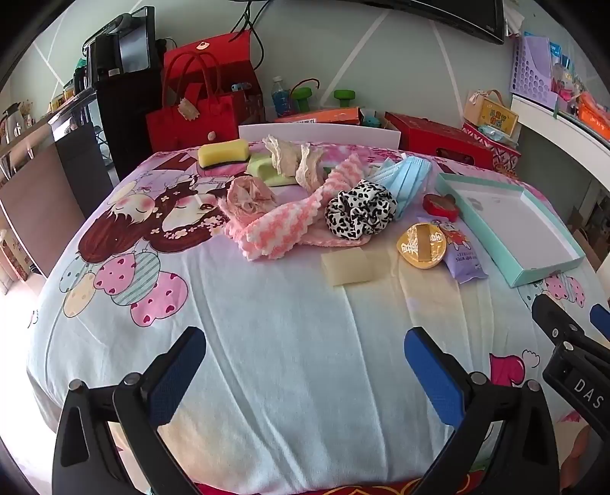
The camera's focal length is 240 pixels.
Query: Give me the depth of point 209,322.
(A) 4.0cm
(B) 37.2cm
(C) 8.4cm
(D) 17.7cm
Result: (D) 17.7cm
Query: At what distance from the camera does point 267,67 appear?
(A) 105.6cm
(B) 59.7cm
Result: (B) 59.7cm
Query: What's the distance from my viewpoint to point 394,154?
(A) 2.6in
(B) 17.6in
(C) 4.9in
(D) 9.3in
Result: (B) 17.6in
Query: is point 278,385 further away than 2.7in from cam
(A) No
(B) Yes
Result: (B) Yes
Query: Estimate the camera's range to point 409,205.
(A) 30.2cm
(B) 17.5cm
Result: (A) 30.2cm
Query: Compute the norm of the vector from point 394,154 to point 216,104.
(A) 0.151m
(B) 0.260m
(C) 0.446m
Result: (C) 0.446m
